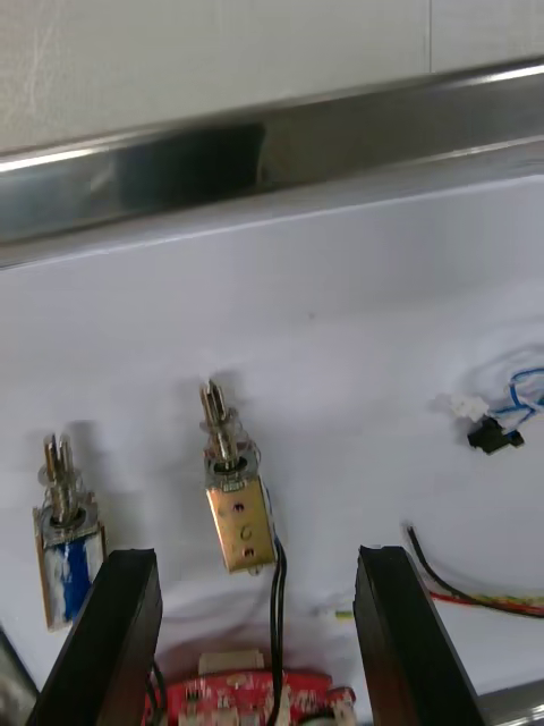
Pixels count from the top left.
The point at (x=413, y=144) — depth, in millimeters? Approximately 70 millimeters.
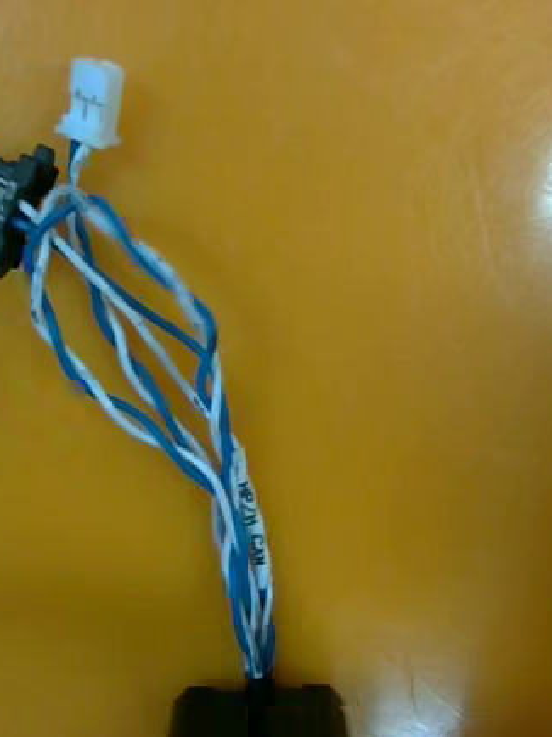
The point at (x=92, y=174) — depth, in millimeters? Approximately 81 millimeters.
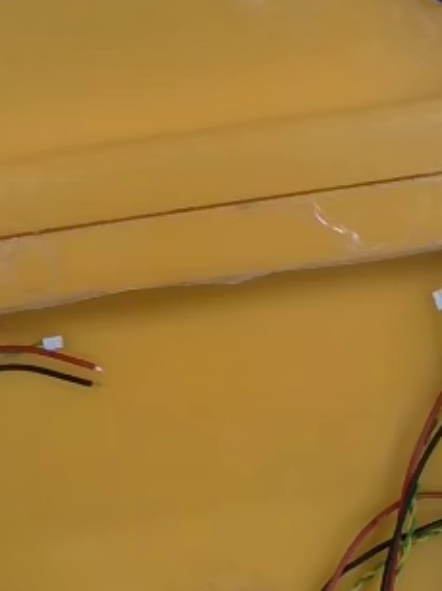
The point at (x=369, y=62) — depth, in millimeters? Approximately 231 millimeters.
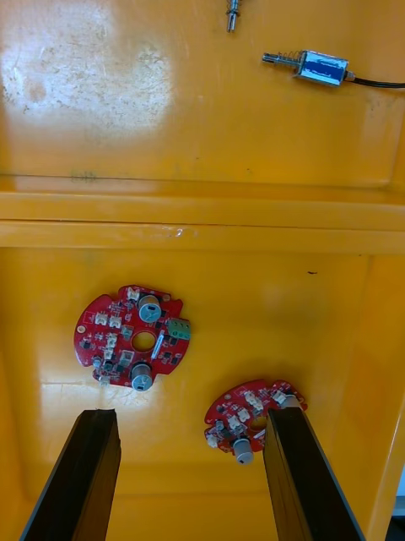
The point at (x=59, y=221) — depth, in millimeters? Approximately 183 millimeters.
